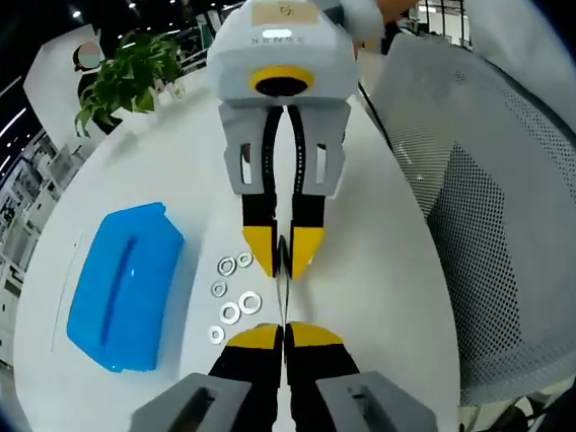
Camera-wise, the surface at x=182, y=290 or the surface at x=231, y=385, which is closer?
surface at x=231, y=385
Camera-wise, the surface at x=243, y=98 or the surface at x=219, y=136, which is closer?
surface at x=243, y=98
Camera-wise, the surface at x=237, y=174 or the surface at x=181, y=104, which is closer?
surface at x=237, y=174
How far into the scene is the surface at x=215, y=340, counting from the camera? [centimetres]
14.6
